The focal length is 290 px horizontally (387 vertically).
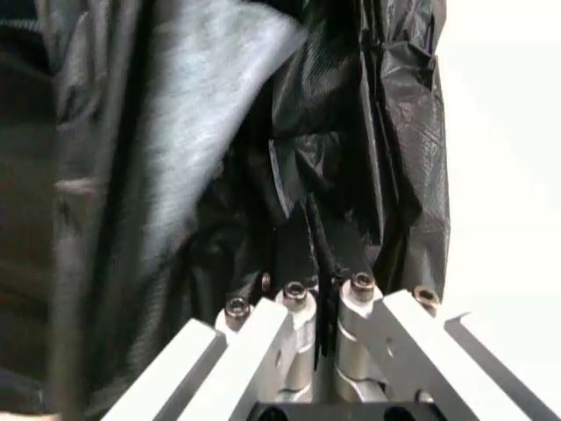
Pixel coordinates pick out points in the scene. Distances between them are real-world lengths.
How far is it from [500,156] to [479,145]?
20 millimetres

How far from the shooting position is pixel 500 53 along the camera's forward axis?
0.728ft

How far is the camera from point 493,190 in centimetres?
24.0

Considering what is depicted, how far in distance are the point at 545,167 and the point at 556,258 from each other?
0.064 metres

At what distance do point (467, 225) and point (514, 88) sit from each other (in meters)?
0.090

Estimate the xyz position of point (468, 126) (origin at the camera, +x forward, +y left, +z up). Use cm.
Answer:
(23.2, -15.9, 5.2)

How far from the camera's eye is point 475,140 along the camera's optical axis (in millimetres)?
233

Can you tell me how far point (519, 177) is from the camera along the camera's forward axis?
0.237 meters

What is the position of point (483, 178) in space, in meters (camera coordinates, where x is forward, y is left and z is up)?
(0.238, -0.176, 0.020)

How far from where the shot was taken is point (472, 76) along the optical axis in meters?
0.225

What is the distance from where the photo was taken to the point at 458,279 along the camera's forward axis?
247 millimetres

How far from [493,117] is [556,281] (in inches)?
5.06

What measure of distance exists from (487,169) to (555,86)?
0.067 meters

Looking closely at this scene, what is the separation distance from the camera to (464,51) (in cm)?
22.2

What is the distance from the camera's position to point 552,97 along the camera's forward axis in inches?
8.90

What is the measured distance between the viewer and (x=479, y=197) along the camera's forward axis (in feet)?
0.789

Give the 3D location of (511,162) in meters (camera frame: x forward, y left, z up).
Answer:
(0.236, -0.199, 0.030)

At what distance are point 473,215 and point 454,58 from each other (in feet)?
0.328
